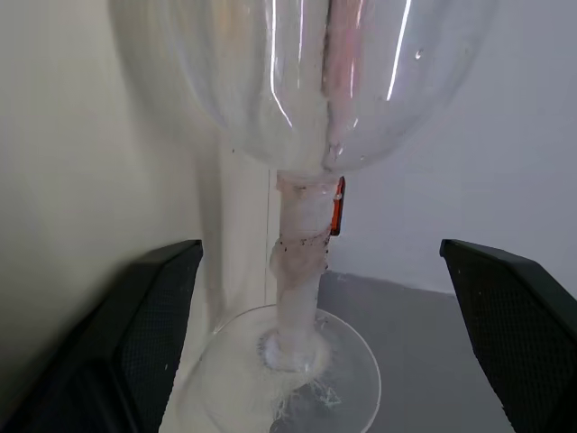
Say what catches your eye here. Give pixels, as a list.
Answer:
- glass stem (302, 271)

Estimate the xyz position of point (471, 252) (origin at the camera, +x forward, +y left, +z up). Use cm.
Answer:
(8.8, -4.7, -0.9)

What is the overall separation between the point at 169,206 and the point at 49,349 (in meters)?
0.05

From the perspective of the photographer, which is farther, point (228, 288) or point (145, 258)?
point (228, 288)

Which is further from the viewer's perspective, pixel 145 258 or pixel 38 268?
pixel 145 258

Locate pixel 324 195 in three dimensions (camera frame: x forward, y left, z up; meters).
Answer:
(0.091, -0.010, 0.006)

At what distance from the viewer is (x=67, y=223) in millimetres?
66

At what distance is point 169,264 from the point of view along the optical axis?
0.08 meters

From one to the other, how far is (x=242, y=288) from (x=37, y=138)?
0.14 metres

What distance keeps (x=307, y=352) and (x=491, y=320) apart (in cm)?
6.5

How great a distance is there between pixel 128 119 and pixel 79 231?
27mm

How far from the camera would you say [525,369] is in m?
0.07

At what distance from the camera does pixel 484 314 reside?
3.22 inches

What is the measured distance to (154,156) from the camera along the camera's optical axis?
0.295ft

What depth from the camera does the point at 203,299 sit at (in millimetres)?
133

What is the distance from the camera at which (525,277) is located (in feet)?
0.23

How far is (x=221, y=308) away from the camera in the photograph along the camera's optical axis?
15.4 centimetres

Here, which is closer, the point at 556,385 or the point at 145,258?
the point at 556,385
